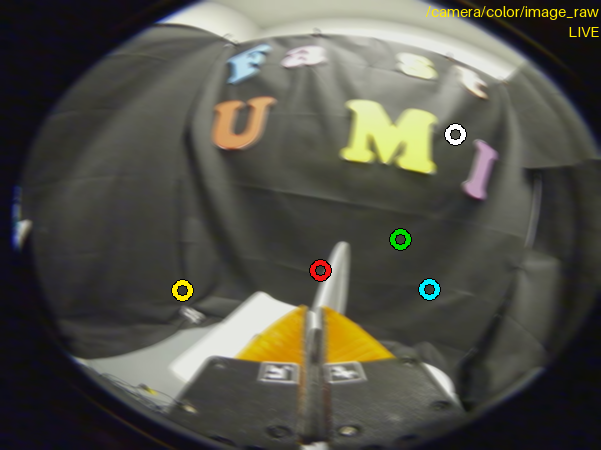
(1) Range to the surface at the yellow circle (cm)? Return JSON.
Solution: {"answer_cm": 105.6}
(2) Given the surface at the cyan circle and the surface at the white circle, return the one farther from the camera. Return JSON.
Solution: {"answer": "surface at the cyan circle"}
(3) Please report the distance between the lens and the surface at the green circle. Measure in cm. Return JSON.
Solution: {"answer_cm": 78.8}
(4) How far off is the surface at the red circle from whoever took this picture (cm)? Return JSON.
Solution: {"answer_cm": 94.1}
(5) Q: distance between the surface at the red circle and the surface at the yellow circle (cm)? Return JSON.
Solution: {"answer_cm": 89.0}
